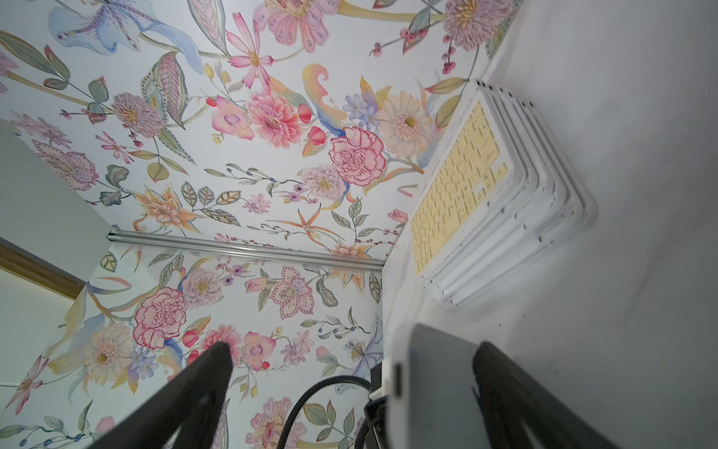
<question>Which way should the end effector shift to line up with the yellow-keyed keypad, left or right?</question>
<answer>Right</answer>
<question>Approach-axis distance from fingertips to the yellow-keyed keypad, please.</question>
<answer>212 millimetres</answer>
